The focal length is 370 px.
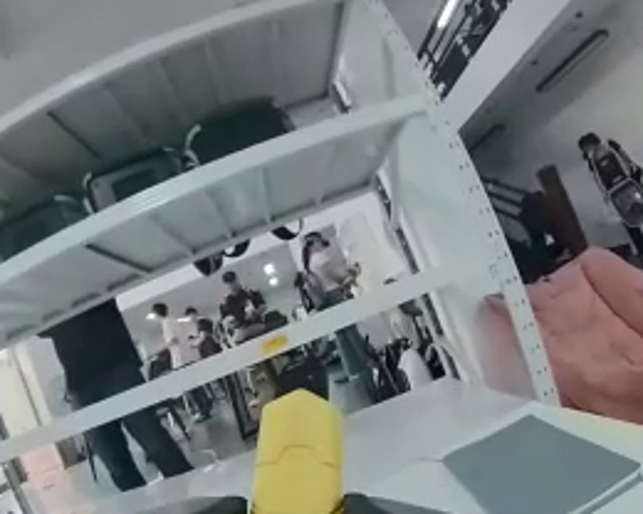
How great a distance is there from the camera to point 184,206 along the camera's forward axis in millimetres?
1021

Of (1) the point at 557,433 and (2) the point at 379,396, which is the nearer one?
(1) the point at 557,433

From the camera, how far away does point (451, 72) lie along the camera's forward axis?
5231 millimetres

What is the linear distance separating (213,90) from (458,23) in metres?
4.878

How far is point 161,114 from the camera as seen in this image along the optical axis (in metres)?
1.275

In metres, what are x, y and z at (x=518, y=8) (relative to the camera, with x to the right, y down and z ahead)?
(2.007, -2.580, 3.386)

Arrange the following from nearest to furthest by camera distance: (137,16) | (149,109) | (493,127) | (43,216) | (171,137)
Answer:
(43,216)
(149,109)
(171,137)
(137,16)
(493,127)

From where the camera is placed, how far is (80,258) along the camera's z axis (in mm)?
987

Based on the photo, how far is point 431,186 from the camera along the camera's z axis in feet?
4.108

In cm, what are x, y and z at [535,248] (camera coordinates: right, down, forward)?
(296.0, -18.2, 491.9)

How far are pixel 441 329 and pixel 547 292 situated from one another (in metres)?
0.458

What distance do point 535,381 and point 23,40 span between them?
2.608 metres

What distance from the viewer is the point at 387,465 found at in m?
0.896

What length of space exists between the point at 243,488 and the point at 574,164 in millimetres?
5457

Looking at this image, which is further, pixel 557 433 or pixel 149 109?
pixel 149 109

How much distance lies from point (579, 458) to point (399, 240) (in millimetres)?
1231

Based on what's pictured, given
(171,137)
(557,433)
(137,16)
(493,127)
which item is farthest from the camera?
(493,127)

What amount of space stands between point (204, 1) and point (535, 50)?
349.7 cm

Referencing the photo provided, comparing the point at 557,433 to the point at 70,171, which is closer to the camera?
the point at 557,433

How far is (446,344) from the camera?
1473mm

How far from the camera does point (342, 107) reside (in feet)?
5.392

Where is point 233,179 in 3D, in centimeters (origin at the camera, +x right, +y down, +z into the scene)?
(-21.8, -19.9, 93.0)

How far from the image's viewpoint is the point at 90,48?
63.42 inches
